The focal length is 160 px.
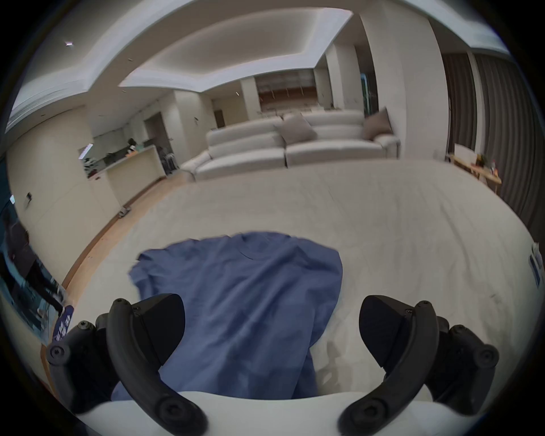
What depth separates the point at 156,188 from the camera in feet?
10.301

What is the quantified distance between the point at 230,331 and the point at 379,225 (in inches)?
15.61

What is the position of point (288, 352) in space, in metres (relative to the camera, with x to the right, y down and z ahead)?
(0.020, 0.172, 0.158)

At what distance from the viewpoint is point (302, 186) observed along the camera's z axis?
1.987 ft

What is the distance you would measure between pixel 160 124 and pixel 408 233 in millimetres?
6212

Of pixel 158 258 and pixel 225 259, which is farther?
pixel 158 258

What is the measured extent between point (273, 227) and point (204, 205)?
0.350m

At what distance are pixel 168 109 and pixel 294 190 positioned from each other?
16.565 feet

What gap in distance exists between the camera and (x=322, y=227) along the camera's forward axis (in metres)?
0.388

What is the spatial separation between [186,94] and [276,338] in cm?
584.4

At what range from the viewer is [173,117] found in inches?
134.26

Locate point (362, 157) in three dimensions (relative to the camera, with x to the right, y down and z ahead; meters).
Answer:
(0.981, -0.671, 1.511)

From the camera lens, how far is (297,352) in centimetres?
15.7

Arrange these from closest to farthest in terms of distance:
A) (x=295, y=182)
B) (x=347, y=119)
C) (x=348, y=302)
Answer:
(x=348, y=302), (x=295, y=182), (x=347, y=119)

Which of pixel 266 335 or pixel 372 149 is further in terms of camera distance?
pixel 372 149

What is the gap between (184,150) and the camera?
13.147 feet

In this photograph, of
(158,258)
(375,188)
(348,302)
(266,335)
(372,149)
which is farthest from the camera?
(372,149)

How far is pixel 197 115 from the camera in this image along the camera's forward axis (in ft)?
14.304

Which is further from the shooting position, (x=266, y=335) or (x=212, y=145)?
(x=212, y=145)

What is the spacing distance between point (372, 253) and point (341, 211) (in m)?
0.169

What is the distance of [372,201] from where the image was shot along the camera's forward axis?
44.3 centimetres

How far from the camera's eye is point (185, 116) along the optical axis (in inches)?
145.22

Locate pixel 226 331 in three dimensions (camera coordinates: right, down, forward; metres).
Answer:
(-0.069, 0.169, 0.197)
